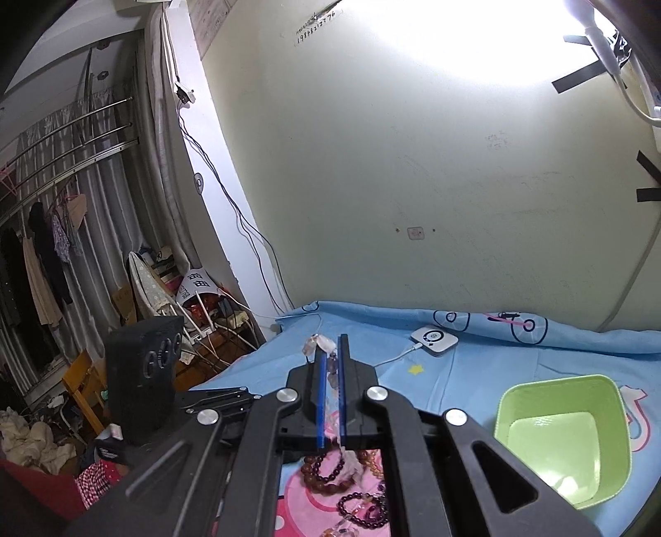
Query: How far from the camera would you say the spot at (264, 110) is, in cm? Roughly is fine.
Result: Around 54 centimeters.
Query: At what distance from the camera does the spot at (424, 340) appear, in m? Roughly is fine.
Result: That's 0.46 meters.
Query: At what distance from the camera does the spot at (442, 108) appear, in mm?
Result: Looks like 294 millimeters.
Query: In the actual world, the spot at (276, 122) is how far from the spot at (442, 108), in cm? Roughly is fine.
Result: Around 42 centimeters, point to point.
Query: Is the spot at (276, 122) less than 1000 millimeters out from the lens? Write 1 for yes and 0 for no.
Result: 1
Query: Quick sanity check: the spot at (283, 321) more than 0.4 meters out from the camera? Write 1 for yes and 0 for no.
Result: 1
